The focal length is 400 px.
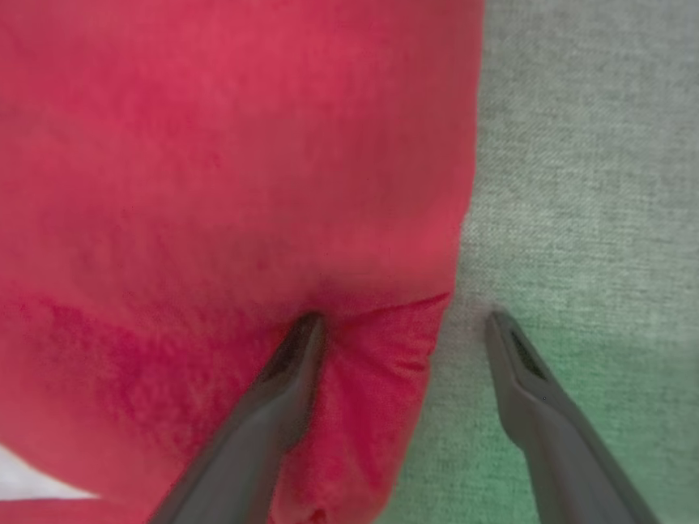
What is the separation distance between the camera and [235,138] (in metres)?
0.098

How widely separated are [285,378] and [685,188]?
0.331 feet

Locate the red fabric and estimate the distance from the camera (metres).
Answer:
(199, 165), 0.099 metres

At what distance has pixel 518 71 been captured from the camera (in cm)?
9.0

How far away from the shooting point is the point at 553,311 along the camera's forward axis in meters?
0.091

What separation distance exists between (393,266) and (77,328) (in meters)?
0.081

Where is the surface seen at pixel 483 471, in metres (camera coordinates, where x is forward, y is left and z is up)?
(0.096, -0.033, -0.052)

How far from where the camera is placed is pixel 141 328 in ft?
0.340

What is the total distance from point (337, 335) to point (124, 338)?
0.053m

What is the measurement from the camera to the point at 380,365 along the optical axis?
0.309 feet

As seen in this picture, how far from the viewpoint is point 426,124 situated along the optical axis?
0.297 feet

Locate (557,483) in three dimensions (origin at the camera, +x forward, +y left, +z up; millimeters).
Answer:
(60, -33, -35)

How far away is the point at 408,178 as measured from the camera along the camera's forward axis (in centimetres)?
9.1

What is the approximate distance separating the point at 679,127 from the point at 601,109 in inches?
0.76

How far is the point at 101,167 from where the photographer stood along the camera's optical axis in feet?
0.337
